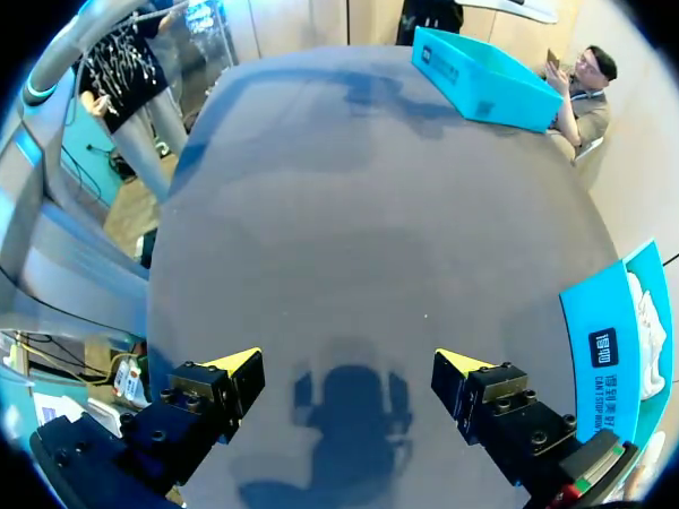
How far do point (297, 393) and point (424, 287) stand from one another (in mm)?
196

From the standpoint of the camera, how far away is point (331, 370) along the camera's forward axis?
0.794ft

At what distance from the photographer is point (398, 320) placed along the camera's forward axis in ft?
0.857

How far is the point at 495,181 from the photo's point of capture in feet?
1.122

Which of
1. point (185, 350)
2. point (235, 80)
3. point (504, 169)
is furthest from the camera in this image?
point (235, 80)

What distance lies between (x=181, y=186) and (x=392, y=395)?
19.25 inches

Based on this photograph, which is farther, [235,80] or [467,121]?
[235,80]

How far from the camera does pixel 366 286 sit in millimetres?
280

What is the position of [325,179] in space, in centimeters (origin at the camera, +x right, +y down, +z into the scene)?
(-2.2, -11.5, 35.0)

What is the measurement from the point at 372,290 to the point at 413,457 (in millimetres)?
215

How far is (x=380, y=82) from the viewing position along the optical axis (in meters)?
0.491

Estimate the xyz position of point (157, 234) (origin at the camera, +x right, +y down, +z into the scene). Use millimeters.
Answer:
(-323, -40, 333)

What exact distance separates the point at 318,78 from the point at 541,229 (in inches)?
24.61

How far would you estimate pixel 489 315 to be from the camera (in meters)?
0.254

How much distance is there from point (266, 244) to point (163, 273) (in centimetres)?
18.6

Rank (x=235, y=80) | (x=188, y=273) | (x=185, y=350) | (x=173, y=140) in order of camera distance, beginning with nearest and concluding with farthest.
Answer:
(x=185, y=350) → (x=188, y=273) → (x=235, y=80) → (x=173, y=140)

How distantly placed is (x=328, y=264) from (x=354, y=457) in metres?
0.239

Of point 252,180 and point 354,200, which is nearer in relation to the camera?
point 354,200

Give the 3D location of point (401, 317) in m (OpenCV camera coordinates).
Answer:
(0.071, 0.072, 0.262)

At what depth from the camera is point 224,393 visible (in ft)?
0.214

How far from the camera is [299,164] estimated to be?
0.368m

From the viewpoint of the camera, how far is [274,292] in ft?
0.926

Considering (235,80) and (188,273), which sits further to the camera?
(235,80)
